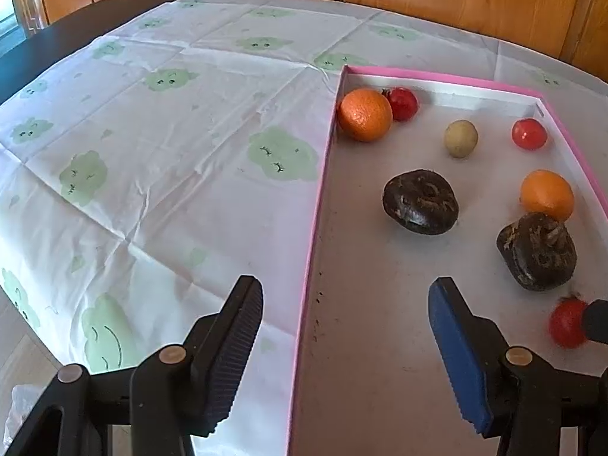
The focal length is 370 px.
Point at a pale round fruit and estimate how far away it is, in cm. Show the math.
Position in the image: (460, 138)
Edge pixels: (461, 119), (461, 157)
Span in pixels = 157 - 119 = 38 px
Physical span: about 2.8 cm
Depth = focal length * physical span / span in pixels = 370 * 2.8 / 38 = 27.3 cm
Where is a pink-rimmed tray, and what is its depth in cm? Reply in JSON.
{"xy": [378, 425], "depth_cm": 13.2}
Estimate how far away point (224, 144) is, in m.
0.264
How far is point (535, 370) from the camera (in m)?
0.067
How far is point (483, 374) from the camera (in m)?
0.070
